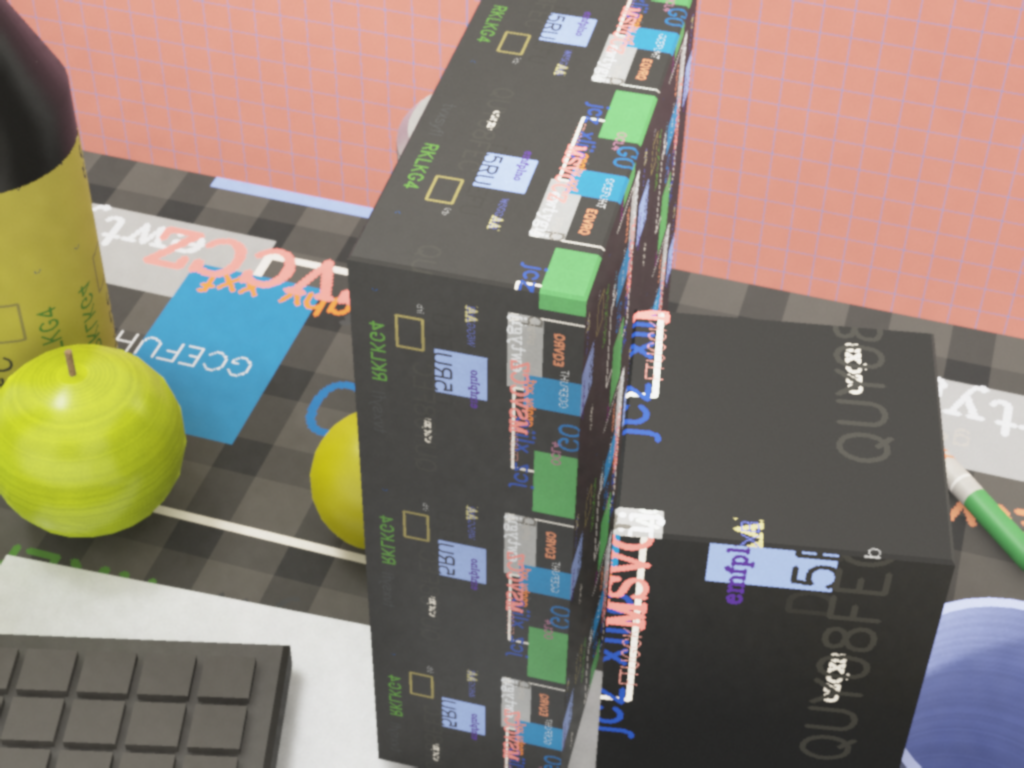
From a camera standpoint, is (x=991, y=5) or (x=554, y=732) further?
(x=991, y=5)

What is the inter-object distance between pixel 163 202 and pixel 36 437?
0.682 feet

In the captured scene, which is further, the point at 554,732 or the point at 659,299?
the point at 659,299

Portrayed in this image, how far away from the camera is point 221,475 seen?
2.149 feet

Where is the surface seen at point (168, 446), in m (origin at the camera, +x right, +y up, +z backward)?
(-0.116, -0.021, -0.608)

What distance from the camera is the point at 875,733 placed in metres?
0.404

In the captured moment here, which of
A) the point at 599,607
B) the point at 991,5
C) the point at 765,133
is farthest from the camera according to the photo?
the point at 765,133

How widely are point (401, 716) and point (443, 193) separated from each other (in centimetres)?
18.0

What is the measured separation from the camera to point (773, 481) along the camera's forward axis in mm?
379

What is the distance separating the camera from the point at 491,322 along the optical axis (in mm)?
427

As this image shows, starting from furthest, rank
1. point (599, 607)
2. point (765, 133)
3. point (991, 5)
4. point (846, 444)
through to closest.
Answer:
point (765, 133) → point (991, 5) → point (599, 607) → point (846, 444)

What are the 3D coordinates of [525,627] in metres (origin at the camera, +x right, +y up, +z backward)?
(0.004, -0.068, -0.501)

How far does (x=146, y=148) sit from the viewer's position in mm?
1034

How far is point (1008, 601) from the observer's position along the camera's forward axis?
0.486m

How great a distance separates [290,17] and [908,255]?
0.345m

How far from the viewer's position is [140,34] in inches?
38.57

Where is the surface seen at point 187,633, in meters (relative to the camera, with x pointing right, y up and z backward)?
(-0.108, -0.083, -0.599)

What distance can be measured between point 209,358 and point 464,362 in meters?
0.284

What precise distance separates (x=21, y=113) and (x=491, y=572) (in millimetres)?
221

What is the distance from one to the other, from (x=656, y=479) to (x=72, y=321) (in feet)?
1.040

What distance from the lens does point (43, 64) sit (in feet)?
1.912

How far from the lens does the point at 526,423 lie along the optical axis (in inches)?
17.60

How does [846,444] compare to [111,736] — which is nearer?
[846,444]
